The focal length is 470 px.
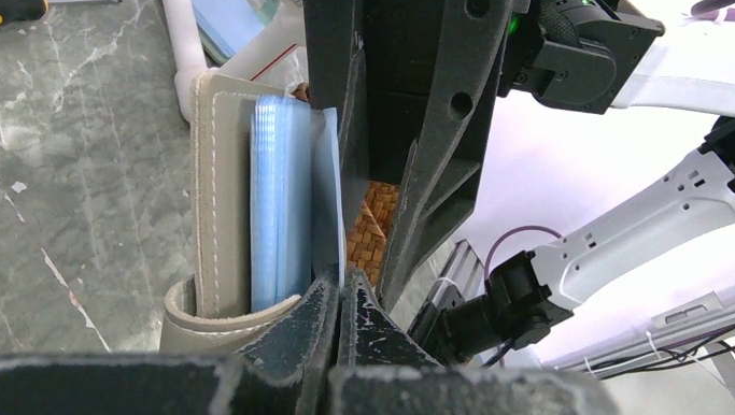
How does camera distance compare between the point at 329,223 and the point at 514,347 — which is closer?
the point at 329,223

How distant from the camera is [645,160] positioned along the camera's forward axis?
2.308 ft

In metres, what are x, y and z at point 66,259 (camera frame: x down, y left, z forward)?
(0.029, 0.165, 0.250)

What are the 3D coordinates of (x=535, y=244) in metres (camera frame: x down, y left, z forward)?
(0.065, -0.291, 0.803)

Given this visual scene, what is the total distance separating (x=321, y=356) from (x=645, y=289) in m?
0.845

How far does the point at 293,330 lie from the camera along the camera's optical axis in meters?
0.090

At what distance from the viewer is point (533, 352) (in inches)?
32.82

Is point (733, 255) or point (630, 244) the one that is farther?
point (733, 255)

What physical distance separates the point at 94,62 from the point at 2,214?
0.151 meters

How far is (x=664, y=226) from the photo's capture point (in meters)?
0.417

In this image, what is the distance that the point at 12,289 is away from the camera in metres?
0.223

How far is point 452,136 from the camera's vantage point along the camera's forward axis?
165 mm

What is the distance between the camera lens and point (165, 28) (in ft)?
1.416

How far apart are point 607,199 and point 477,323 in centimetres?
35.6

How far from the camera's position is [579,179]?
0.745 metres

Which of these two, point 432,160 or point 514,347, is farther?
point 514,347

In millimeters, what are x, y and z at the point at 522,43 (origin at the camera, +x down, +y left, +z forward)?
(-89, -84, 254)

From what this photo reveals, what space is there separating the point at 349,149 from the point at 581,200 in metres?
0.675

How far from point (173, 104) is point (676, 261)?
0.764 m

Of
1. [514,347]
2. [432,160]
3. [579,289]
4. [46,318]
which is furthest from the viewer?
[514,347]

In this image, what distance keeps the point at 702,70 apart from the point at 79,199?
386 millimetres

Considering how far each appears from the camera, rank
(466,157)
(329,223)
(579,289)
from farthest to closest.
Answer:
1. (579,289)
2. (466,157)
3. (329,223)

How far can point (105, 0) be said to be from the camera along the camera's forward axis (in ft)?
1.253
